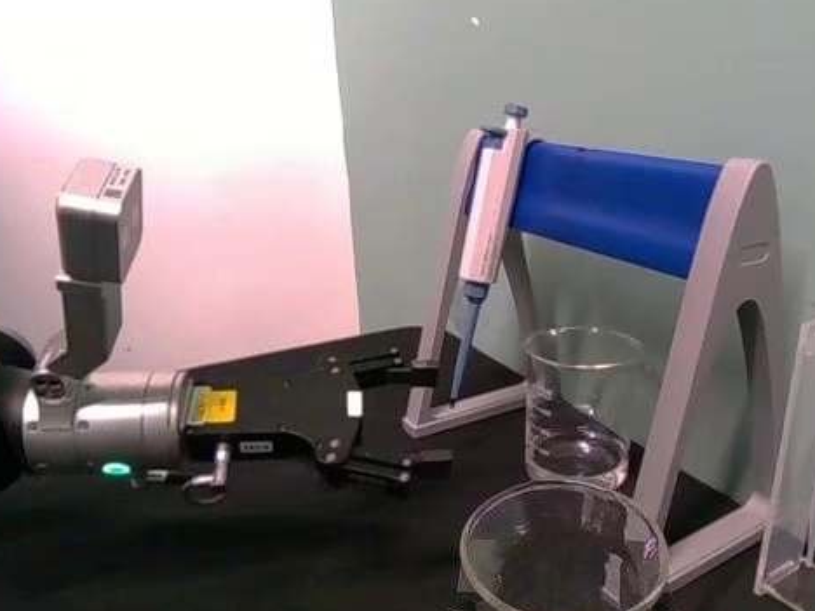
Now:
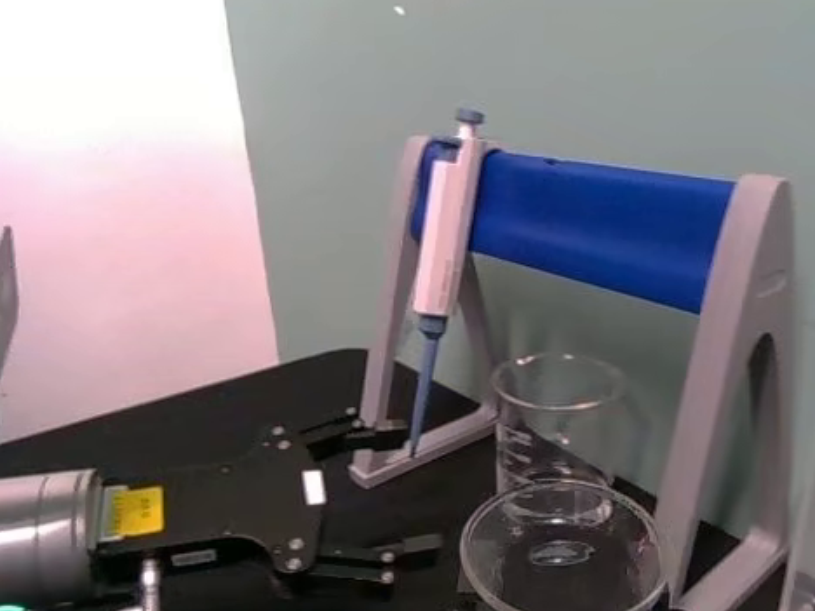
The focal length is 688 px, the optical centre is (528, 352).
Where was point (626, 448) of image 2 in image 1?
[643, 415]
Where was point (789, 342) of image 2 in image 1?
[776, 312]
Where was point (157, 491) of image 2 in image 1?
[233, 394]
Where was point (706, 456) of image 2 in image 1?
[686, 404]
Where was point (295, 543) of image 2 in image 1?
[333, 443]
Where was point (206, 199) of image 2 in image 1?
[306, 187]
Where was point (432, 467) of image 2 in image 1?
[472, 426]
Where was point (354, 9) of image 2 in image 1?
[438, 18]
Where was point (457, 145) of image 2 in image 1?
[503, 134]
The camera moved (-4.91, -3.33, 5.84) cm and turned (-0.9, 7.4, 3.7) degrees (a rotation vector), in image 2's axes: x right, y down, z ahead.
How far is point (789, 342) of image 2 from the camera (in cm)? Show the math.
In image 1: (776, 312)
Lens distortion: small
With the camera's turn undone = (776, 312) rotated by (0.9, -7.4, -3.7) degrees = (677, 290)
Disparity in x = 677 - 789 = -112 px
Pixels from centre = 677 - 528 = 149 px
Depth = (focal length · move right - pixels from centre · move ahead) / disparity = (688 · (-4.91) - 149 · 5.84) / (-112) = (-3378.08 - 870.16) / (-112) = -4248.24 / (-112) = 37.9 cm
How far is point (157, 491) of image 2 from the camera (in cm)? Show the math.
In image 1: (233, 394)
Lens distortion: small
With the camera's turn undone = (233, 394) rotated by (0.9, -7.4, -3.7) degrees = (125, 409)
Disparity in y = 409 - 491 = -82 px
Pixels from centre = 409 - 352 = 57 px
Depth = (focal length · move down - pixels from centre · move ahead) / disparity = (688 · (-3.33) - 57 · 5.84) / (-82) = (-2291.04 - 332.88) / (-82) = -2623.92 / (-82) = 32.0 cm
